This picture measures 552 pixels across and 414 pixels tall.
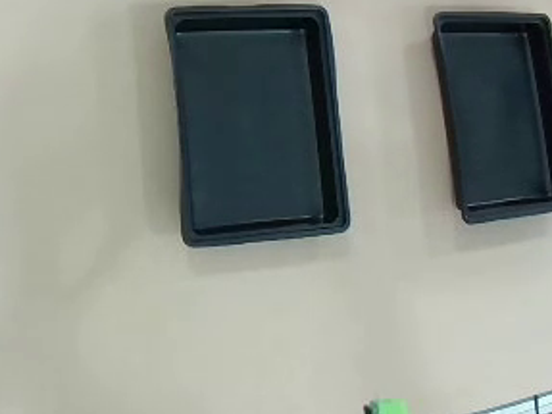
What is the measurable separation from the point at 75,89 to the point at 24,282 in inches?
6.29

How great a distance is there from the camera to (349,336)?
597 mm

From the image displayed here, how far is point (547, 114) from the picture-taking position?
0.65 meters

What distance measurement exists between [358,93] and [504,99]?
15.8 centimetres

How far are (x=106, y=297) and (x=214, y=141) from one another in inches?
6.05

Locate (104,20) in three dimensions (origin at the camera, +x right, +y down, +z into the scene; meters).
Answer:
(-0.137, -0.153, 0.540)

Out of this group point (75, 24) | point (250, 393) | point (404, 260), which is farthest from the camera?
point (404, 260)

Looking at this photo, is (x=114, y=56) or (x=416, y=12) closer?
(x=114, y=56)

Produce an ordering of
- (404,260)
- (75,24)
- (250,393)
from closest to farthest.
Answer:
(75,24)
(250,393)
(404,260)

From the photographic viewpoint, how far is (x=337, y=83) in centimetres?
59.8

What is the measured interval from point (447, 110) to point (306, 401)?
286 mm

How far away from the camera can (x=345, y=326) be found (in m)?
0.60

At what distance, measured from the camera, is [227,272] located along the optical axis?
56.7 centimetres

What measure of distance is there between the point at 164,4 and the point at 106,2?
48 mm

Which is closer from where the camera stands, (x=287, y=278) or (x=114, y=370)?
(x=114, y=370)

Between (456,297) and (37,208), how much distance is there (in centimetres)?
38.1

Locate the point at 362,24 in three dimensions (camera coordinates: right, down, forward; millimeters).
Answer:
(80, -163, 607)

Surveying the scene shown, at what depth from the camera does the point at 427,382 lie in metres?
0.62

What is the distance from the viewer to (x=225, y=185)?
565 mm

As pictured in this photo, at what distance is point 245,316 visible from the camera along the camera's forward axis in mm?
570

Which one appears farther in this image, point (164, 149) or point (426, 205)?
point (426, 205)

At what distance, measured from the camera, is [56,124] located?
528 mm

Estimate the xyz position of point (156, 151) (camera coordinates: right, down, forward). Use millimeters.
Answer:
(-95, -45, 551)
